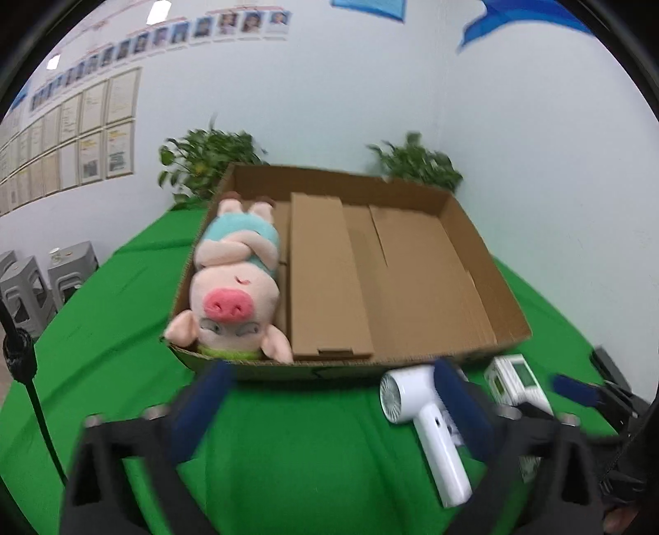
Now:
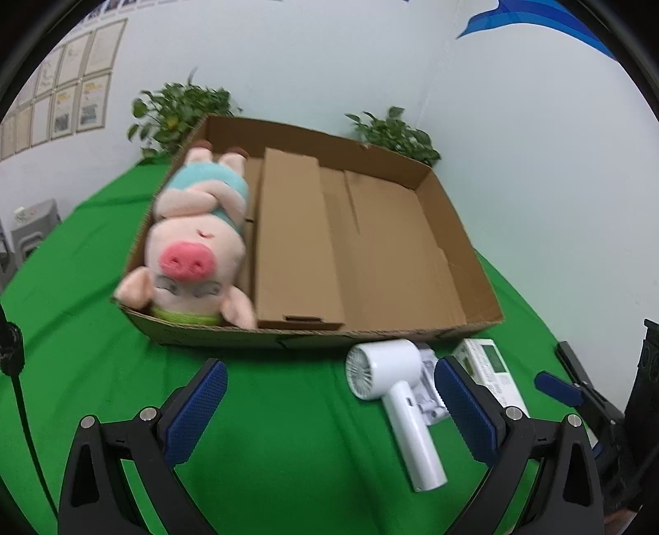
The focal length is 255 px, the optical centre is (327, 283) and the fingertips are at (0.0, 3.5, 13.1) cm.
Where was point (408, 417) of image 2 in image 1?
[436, 437]
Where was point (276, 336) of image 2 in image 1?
[312, 367]
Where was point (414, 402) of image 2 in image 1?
[442, 423]
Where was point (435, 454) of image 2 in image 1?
[462, 471]
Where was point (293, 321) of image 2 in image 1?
[326, 354]
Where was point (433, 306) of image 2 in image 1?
[461, 328]
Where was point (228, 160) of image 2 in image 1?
[257, 209]
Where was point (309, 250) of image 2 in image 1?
[337, 289]
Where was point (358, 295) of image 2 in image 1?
[388, 326]
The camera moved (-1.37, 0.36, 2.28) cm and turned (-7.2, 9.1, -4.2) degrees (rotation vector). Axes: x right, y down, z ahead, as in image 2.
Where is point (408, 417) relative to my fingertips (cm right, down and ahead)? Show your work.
Match in image 1: (436, 437)
Lens distortion: too large to triangulate
Estimated depth ≈ 20.2 cm
Right of the camera ≈ 7.4 cm
Down from the camera ≈ 12.3 cm
Offset = (right, down, depth) − fingertips = (7.4, 12.3, 20.2) − (0.0, 3.5, 13.1) = (7.4, 8.8, 7.1) cm
Would the fingertips close on that exact spot? no
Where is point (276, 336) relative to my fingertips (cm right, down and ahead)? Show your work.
Match in image 1: (312, 367)
Lens distortion: small
Corrected for the turn = (312, 367) rotated by (7.2, -9.1, 4.2) degrees = (267, 331)
Disparity in x = 267 − 276 = -9 px, too small to triangulate
Estimated depth ≈ 20.8 cm
Right of the camera ≈ -4.3 cm
Down from the camera ≈ 4.4 cm
Offset = (right, down, depth) − fingertips = (-4.3, 4.4, 20.8) − (0.0, 3.5, 13.1) = (-4.3, 0.9, 7.7) cm
Would the fingertips close on that exact spot? no
